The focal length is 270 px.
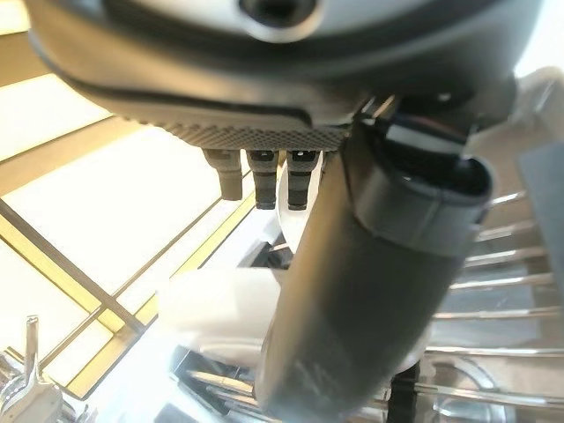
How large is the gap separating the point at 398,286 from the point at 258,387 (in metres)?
0.074

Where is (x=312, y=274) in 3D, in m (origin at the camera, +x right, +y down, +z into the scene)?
(0.005, 0.014, 0.072)

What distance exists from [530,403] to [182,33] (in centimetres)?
23.6

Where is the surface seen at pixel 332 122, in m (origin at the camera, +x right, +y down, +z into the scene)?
(0.009, -0.023, 0.061)

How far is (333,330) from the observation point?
7.3 centimetres

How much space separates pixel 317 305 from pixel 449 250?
3.5 centimetres

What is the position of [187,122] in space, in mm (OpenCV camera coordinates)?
(-26, -24, 64)

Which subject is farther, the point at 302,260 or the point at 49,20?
the point at 302,260

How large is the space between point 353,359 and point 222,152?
8.2 centimetres

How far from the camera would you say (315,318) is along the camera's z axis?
74 mm

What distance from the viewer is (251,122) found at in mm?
63

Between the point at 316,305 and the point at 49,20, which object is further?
the point at 316,305

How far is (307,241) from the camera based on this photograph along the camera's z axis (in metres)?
0.074

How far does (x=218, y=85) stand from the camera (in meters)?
0.050

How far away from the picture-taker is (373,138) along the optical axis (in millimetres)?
56

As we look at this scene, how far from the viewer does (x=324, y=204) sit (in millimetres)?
66

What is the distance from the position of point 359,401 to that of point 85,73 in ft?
0.365

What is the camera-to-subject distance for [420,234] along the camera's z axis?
2.22 inches

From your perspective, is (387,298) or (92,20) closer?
(92,20)

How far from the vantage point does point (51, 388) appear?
25.7 cm
